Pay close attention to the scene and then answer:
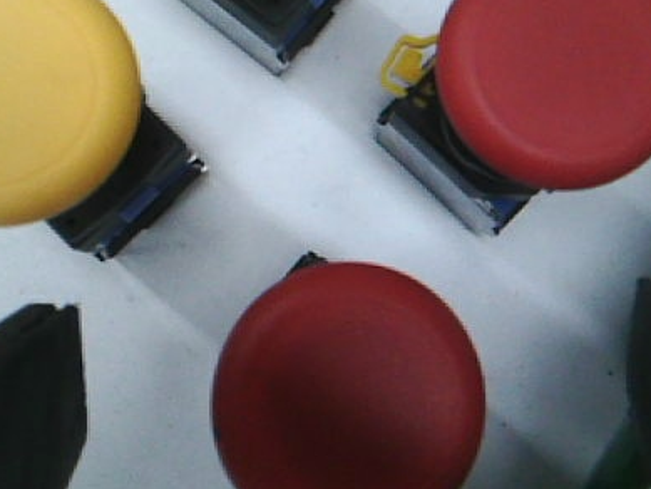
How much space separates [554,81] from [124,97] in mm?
63

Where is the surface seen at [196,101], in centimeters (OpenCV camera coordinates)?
(-3.0, -3.4, 19.3)

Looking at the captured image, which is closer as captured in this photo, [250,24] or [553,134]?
[553,134]

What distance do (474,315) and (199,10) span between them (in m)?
0.095

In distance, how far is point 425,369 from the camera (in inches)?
4.52

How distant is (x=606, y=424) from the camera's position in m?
0.192

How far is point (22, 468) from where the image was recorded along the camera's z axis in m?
0.090

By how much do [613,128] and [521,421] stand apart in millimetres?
93

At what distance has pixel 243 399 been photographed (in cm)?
11.6

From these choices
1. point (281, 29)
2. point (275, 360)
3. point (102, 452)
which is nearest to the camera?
point (275, 360)

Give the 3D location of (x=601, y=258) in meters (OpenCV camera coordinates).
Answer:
(0.065, 0.003, 0.194)

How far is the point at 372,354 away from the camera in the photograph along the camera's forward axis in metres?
0.115

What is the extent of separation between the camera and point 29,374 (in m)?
0.092

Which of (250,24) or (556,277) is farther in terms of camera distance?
(556,277)

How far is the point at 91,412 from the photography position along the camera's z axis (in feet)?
0.617

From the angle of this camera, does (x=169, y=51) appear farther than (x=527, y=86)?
Yes

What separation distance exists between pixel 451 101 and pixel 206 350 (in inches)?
3.71

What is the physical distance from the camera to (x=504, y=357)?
192mm

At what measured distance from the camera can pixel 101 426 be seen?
188mm

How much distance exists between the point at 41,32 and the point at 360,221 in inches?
3.69

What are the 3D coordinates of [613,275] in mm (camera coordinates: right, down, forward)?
(68, 7, 194)

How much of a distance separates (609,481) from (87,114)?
0.312ft

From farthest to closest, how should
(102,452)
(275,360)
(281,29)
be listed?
(102,452) → (281,29) → (275,360)
